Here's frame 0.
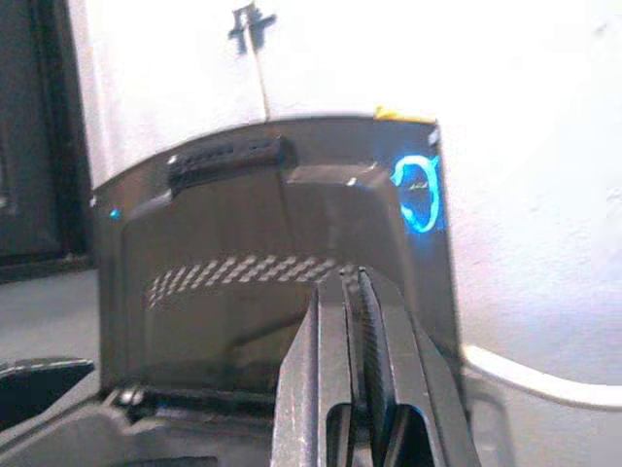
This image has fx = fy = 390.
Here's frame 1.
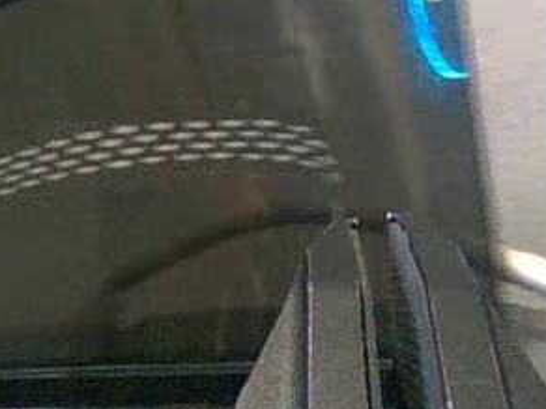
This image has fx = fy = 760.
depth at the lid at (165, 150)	45.8 cm
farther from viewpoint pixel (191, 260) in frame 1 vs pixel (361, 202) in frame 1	pixel (191, 260) in frame 1
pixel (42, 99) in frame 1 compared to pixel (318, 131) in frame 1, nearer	pixel (318, 131) in frame 1
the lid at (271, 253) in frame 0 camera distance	41.9 cm
